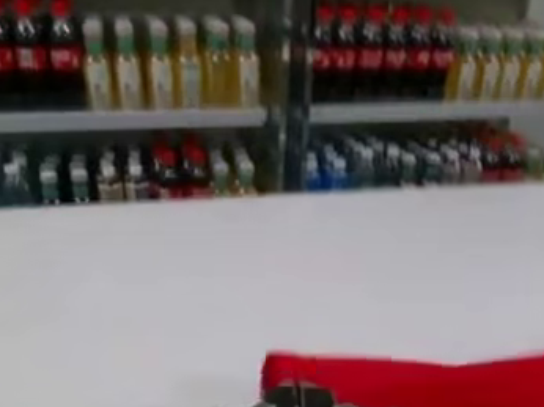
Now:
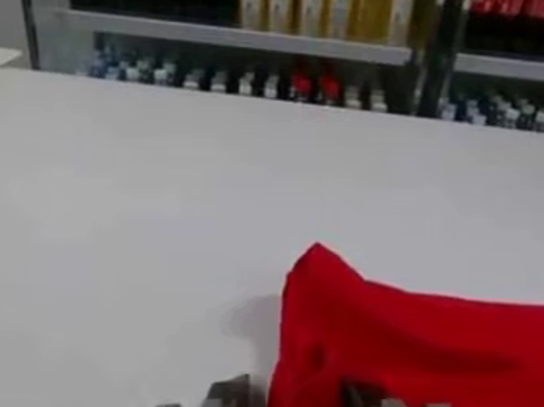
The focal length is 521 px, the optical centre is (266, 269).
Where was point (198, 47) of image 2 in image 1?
[48, 135]
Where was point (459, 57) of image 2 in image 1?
[312, 110]
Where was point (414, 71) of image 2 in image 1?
[273, 128]
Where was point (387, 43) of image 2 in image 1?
[242, 106]
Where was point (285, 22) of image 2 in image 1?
[137, 99]
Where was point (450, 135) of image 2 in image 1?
[352, 207]
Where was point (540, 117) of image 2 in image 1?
[390, 152]
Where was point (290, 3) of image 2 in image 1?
[139, 80]
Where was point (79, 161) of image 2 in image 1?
out of view
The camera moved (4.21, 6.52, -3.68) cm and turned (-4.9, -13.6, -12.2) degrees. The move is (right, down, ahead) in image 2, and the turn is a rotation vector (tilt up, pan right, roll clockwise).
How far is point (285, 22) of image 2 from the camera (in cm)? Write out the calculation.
Match in image 1: (137, 99)
Lens distortion: small
Corrected for the turn = (137, 99) rotated by (4.9, 13.6, 12.2) degrees = (304, 42)
Disparity in y = 42 − 22 = 20 px
Pixels from centre = 42 − 269 = -227 px
Depth = (focal length × move down − pixels from centre × move ahead) / disparity = (521 × 6.52 − (-227) × (-3.68)) / 20 = (3396.92 − 835.36) / 20 = 2561.56 / 20 = 128.1 cm
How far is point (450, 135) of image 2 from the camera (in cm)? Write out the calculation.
Match in image 1: (352, 207)
Lens distortion: small
Corrected for the turn = (352, 207) rotated by (4.9, 13.6, 12.2) degrees = (506, 190)
Disparity in x = 506 − 450 = 56 px
Pixels from centre = 506 − 266 = 240 px
Depth = (focal length × move right − pixels from centre × move ahead) / disparity = (521 × 4.21 − 240 × (-3.68)) / 56 = (2193.41 − (-883.2)) / 56 = 3076.61 / 56 = 54.9 cm
